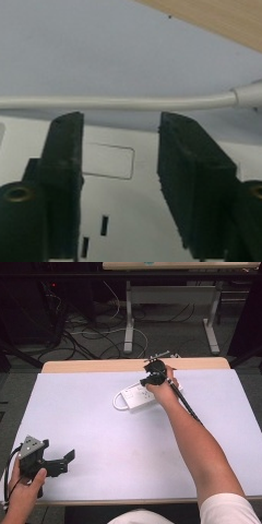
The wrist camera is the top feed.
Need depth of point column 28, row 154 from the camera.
14.3 cm.
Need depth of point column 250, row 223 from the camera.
6.5 cm.
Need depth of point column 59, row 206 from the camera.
7.3 cm.
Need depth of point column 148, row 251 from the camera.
12.9 cm.
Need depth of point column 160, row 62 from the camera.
19.7 cm.
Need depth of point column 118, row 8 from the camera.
21.3 cm.
